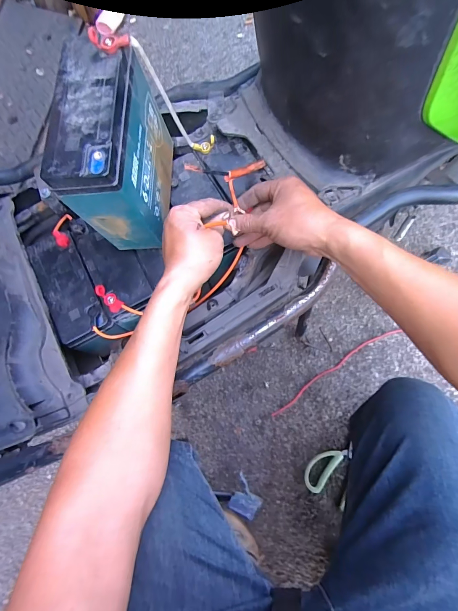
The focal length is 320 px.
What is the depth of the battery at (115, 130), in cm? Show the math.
Opposite edges: (129, 46), (97, 232)
True size ~ 23.1 cm
Size in pixels = sqrt((129 - 97)**2 + (232 - 46)**2) = 189 px
Distance from the camera = focal length * true size / size in pixels = 320 * 23.1 / 189 = 39.1 cm
